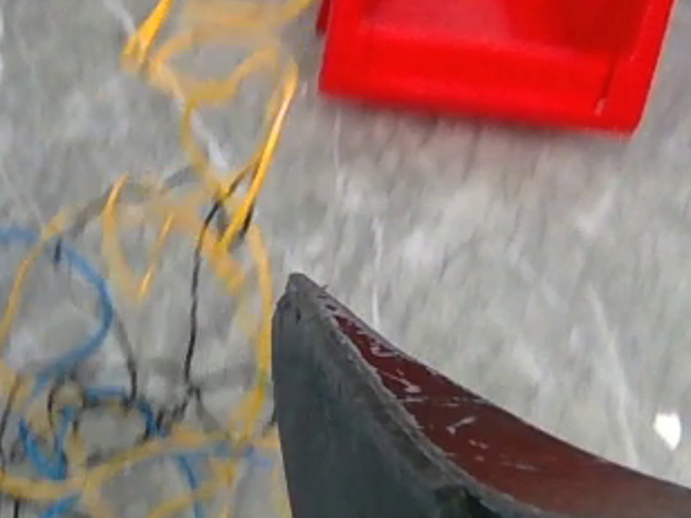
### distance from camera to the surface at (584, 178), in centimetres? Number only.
41.1

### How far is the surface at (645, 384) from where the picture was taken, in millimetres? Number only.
370

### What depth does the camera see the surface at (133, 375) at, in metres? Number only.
0.329

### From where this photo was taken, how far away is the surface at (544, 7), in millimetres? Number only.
453

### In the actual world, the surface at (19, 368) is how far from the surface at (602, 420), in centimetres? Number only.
19.9

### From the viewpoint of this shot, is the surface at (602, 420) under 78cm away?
Yep

